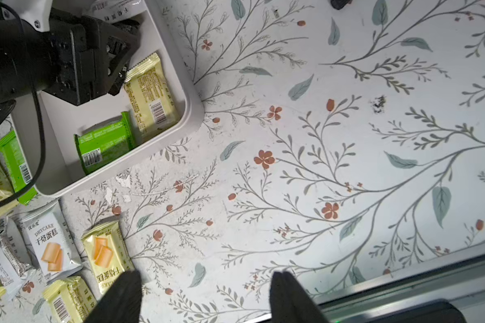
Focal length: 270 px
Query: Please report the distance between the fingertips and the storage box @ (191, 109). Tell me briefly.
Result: 0.18 meters away.
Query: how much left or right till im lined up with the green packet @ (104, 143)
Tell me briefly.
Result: Maybe 0.12 meters left.
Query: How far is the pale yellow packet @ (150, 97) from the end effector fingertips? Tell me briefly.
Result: The fingertips are 0.23 meters from the pale yellow packet @ (150, 97).
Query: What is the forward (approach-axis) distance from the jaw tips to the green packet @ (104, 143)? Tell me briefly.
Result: Estimated 0.21 meters.
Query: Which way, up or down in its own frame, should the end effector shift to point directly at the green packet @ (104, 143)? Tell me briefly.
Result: Move the gripper down.
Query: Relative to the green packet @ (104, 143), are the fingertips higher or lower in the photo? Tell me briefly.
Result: In the photo, the fingertips appear lower than the green packet @ (104, 143).
